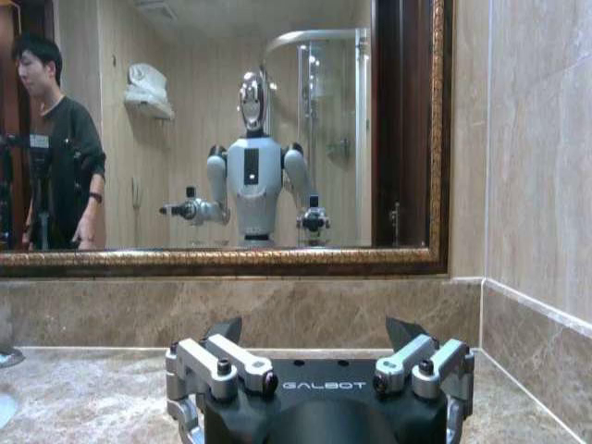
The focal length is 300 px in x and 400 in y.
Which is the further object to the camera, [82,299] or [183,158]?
[183,158]

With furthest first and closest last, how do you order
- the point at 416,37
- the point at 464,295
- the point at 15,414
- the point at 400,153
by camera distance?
the point at 400,153
the point at 416,37
the point at 464,295
the point at 15,414

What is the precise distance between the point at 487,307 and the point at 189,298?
25.76 inches

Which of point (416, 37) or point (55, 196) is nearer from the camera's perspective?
point (416, 37)

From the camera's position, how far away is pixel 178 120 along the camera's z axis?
9.005 feet

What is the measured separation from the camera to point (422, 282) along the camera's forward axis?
65.7cm

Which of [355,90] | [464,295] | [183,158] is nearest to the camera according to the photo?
[464,295]

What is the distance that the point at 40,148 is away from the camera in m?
1.43

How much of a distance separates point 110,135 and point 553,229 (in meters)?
2.35

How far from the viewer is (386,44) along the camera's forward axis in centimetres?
157.7

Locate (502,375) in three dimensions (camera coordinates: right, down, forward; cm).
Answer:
(38.2, 20.5, 55.5)

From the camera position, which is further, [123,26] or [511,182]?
[123,26]

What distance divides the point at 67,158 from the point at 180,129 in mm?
1307

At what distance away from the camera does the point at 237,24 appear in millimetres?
2594

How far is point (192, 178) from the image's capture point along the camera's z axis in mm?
2605

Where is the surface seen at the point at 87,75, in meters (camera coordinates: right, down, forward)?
(-1.369, -0.748, 1.954)

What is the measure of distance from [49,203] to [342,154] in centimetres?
208.6

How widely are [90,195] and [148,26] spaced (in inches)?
58.55

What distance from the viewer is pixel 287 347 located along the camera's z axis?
26.84 inches

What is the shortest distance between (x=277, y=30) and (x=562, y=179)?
2.62 metres

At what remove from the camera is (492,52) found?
622 mm

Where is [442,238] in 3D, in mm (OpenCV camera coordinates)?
(310, 16, 640)

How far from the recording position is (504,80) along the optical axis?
1.908 ft
